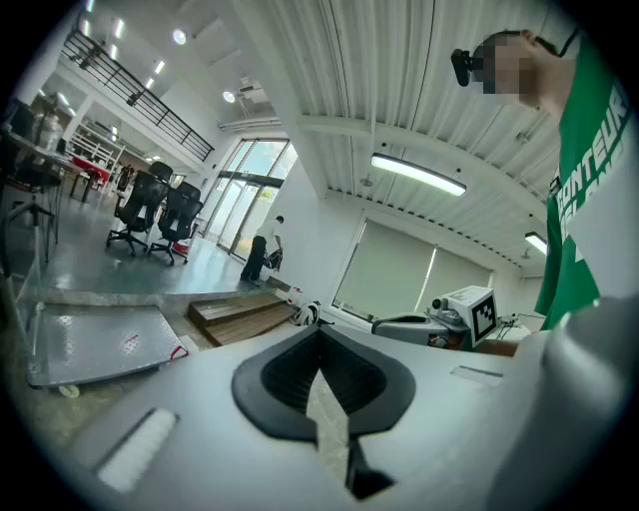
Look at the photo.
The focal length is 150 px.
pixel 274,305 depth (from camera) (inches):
103
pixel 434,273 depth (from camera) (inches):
113
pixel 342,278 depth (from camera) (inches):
126
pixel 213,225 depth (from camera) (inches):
188
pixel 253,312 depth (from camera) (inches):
79
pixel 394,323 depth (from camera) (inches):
7
